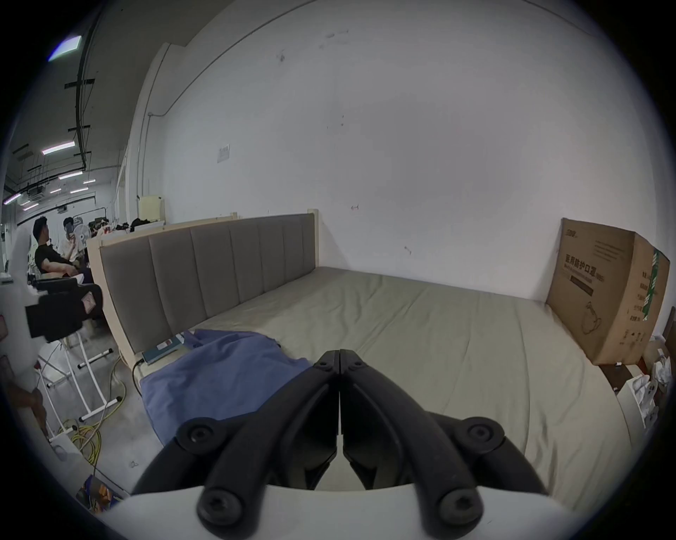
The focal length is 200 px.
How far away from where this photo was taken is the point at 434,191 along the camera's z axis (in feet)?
3.037

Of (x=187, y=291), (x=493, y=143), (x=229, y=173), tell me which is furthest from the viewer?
(x=229, y=173)

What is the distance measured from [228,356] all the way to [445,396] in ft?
1.798

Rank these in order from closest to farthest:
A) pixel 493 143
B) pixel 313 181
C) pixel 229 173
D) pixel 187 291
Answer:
pixel 187 291, pixel 493 143, pixel 313 181, pixel 229 173

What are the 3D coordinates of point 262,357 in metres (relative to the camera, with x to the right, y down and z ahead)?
(-0.191, 0.218, 0.451)

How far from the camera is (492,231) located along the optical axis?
2.742ft

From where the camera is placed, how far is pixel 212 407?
305mm

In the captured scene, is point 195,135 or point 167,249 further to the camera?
point 195,135

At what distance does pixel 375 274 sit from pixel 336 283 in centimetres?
27.0

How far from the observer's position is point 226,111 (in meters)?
1.375

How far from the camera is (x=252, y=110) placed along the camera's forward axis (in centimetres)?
125.1

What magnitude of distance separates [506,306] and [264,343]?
103.5 cm

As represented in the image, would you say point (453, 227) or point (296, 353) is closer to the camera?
point (296, 353)

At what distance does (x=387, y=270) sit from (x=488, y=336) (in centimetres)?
70.5

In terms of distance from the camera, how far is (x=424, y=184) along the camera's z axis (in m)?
0.940

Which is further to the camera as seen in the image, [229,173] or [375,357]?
[229,173]

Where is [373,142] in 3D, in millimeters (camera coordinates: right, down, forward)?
(201, -731, 985)

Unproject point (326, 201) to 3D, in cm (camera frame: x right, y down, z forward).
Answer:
(-7.5, -43.7, 122.5)

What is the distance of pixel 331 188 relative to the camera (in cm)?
118.2

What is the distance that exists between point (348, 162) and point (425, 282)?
831 millimetres

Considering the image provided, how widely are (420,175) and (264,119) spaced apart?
1.272 m

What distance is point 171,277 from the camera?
504mm

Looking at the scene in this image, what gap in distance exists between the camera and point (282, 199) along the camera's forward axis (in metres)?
1.363
